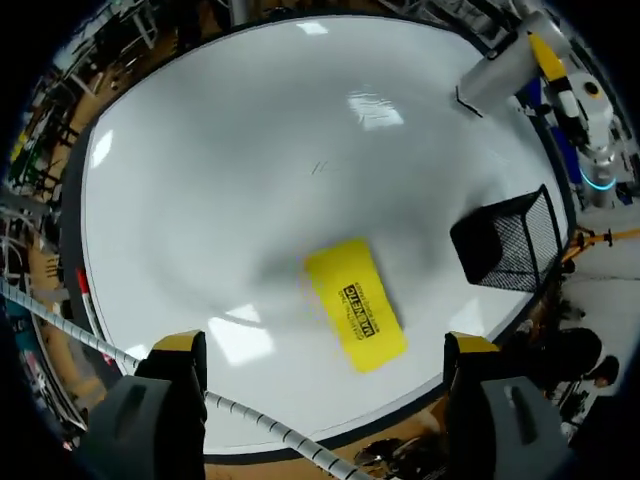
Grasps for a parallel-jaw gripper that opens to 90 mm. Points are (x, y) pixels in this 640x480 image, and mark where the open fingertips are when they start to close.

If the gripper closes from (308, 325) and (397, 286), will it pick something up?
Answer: Yes

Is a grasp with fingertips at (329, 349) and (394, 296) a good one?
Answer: Yes

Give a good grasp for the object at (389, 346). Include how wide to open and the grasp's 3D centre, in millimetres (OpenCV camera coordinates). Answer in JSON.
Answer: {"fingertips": [[317, 324], [390, 288]], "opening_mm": 71, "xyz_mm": [26, 53, 174]}

